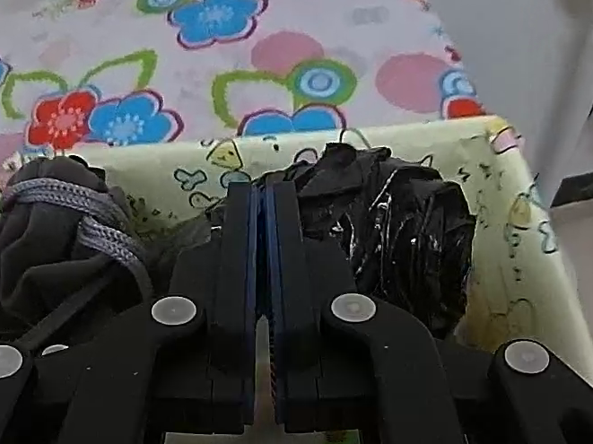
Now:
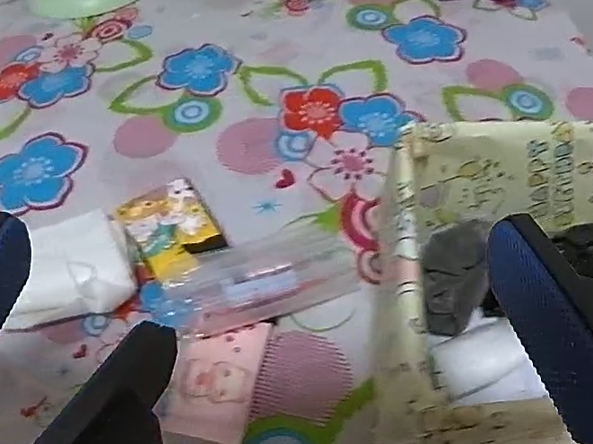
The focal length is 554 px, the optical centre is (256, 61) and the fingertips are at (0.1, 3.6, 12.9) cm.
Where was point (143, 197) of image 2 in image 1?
out of view
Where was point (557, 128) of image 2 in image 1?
[215, 150]
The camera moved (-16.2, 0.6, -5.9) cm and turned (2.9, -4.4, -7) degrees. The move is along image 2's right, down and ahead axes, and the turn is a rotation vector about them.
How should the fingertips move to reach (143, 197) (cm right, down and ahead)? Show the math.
Match in image 1: out of view, so can't triangulate
Depth by eye ≈ 34.4 cm
Right of the camera ≈ -7.3 cm
Down from the camera ≈ 8.8 cm
Offset = (right, down, depth) - fingertips = (-7.3, 8.8, 34.4) - (0.1, 3.6, 12.9) = (-7.4, 5.2, 21.5) cm
If I closed now, would that point be between the fingertips? no
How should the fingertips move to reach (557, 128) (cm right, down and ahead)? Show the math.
Match in image 1: (215, 150)
Lens distortion: too large to triangulate
Depth by eye ≈ 25.6 cm
Right of the camera ≈ 15.6 cm
Down from the camera ≈ 3.5 cm
Offset = (right, down, depth) - fingertips = (15.6, 3.5, 25.6) - (0.1, 3.6, 12.9) = (15.5, -0.1, 12.7) cm
If I closed now, would that point be between the fingertips? no
